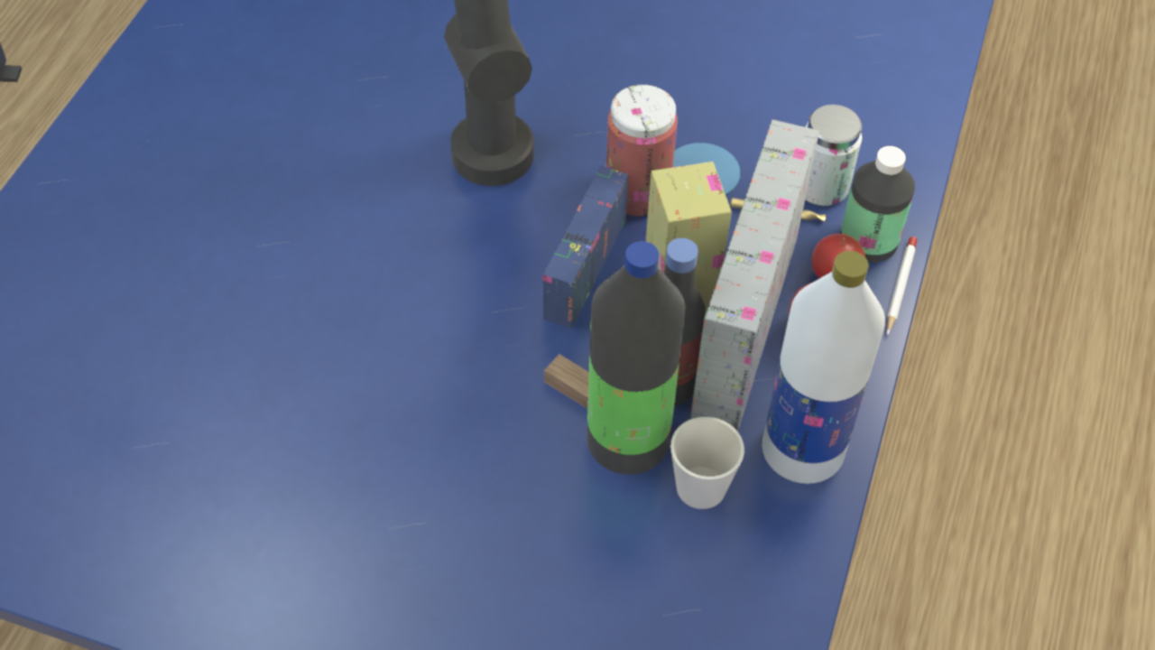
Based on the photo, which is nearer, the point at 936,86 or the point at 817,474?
the point at 817,474

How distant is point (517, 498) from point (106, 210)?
630 mm

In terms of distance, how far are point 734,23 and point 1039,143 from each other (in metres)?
1.094

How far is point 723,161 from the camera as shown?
1.795 meters

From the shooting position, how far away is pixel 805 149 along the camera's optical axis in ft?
5.121

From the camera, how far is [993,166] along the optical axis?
9.085 feet

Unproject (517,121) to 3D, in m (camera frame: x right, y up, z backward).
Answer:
(-0.073, 0.248, -1.788)

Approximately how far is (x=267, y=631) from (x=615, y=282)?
484 mm

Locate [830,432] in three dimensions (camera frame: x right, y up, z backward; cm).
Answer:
(25.1, -10.7, -145.4)

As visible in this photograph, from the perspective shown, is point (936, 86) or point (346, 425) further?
point (936, 86)

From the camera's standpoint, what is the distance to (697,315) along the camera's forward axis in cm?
147.4

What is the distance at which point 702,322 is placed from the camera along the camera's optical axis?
1.491 metres

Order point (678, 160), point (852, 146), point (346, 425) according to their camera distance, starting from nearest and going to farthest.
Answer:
point (346, 425) < point (852, 146) < point (678, 160)

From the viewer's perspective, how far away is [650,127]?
64.10 inches

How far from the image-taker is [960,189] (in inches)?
107.64

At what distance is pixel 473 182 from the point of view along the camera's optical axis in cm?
176.9

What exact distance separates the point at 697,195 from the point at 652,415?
0.761 feet
